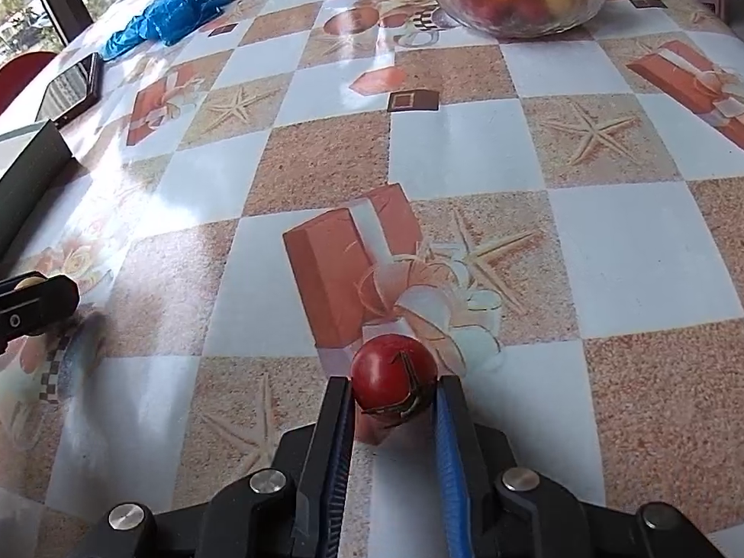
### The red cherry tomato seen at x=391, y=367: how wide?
My estimate is 2.2 centimetres.

